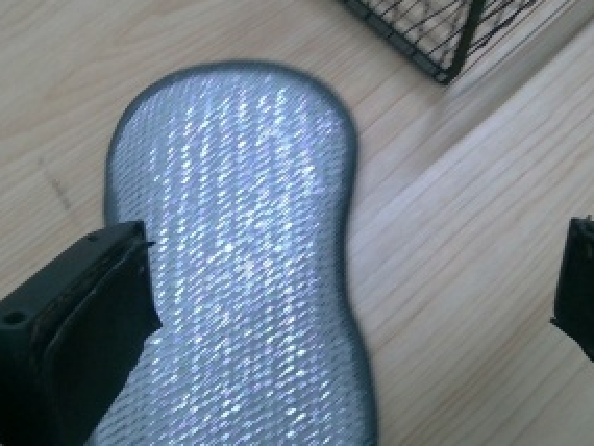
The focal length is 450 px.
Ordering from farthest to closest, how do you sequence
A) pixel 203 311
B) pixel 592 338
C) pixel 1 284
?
pixel 1 284 → pixel 203 311 → pixel 592 338

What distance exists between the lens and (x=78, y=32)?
21.8 centimetres

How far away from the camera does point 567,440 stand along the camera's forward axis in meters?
0.145

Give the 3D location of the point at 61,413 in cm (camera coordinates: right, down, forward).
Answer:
(-3.3, 2.7, 6.4)

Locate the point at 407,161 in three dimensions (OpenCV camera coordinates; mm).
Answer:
(44, -24, 177)

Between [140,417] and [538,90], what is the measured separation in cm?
19.4

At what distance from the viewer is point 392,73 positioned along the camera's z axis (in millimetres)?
188

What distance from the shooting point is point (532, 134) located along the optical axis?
17.3 cm

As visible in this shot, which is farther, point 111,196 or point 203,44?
point 203,44

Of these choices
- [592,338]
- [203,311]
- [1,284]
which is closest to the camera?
[592,338]

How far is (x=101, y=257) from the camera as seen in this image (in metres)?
0.076

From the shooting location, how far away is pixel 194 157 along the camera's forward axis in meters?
0.177

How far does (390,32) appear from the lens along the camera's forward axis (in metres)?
0.189

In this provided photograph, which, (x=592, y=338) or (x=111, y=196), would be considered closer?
(x=592, y=338)

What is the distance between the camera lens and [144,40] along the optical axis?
0.211m

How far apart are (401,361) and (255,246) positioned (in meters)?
0.066

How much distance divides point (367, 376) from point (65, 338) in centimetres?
11.3

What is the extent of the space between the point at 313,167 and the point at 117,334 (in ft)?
0.358

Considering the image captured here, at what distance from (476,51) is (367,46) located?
0.148ft

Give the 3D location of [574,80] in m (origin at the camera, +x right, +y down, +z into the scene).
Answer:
(0.111, -0.057, 0.177)

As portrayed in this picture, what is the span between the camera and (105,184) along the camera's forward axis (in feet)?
0.619

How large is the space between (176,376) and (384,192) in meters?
0.102

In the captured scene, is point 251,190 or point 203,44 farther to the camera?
point 203,44
